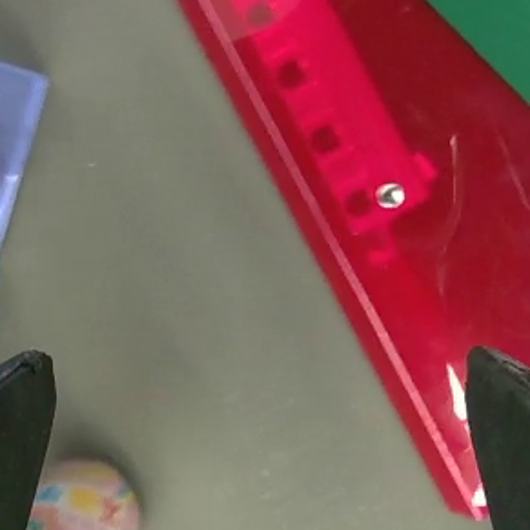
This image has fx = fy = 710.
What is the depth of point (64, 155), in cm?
27.3
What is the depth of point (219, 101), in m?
0.255
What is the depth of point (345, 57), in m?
0.227
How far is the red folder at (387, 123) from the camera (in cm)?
22.7
